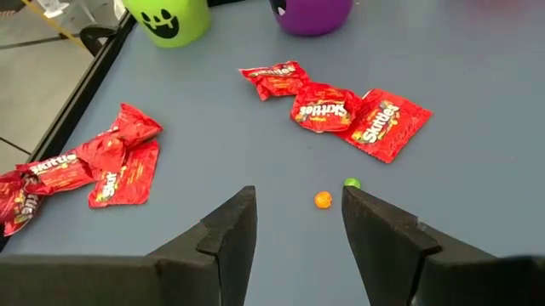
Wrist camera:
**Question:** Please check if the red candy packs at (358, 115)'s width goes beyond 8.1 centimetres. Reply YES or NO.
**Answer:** NO.

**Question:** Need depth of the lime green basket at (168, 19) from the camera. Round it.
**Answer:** 43 centimetres.

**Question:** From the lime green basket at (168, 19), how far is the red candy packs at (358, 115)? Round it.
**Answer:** 33 centimetres.

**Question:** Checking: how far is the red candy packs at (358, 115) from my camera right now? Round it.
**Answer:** 30 centimetres.

